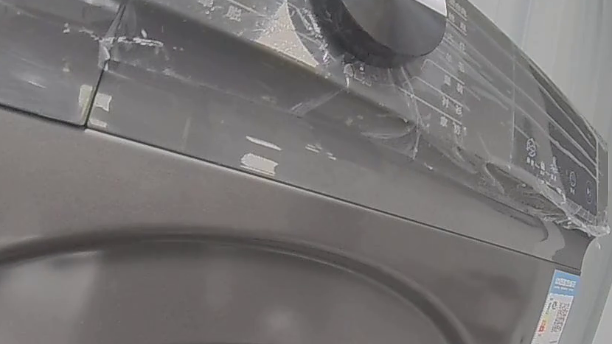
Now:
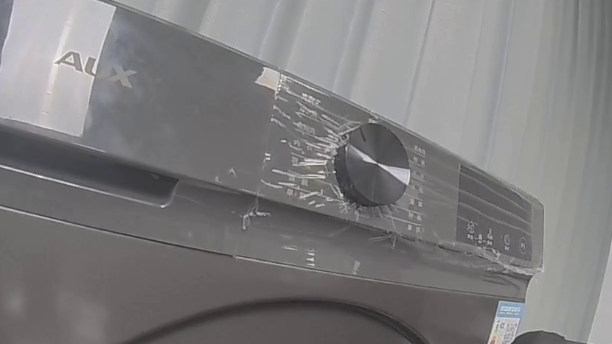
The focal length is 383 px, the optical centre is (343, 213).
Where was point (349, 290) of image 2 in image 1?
[331, 226]
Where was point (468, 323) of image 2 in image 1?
[514, 297]
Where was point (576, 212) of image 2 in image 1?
hidden
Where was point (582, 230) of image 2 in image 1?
hidden
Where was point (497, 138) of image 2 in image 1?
hidden
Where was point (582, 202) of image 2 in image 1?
hidden
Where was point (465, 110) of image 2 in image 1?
hidden
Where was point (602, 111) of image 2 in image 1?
out of view
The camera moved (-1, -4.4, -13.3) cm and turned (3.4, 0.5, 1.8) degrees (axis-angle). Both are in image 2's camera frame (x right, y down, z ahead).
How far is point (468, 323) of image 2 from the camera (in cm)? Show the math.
Same point in image 1: (514, 297)
Lens distortion: too large to triangulate
Depth by eye: about 37.7 cm
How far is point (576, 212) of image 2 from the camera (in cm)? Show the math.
Same point in image 1: hidden, so can't triangulate
Depth by eye: about 173.5 cm
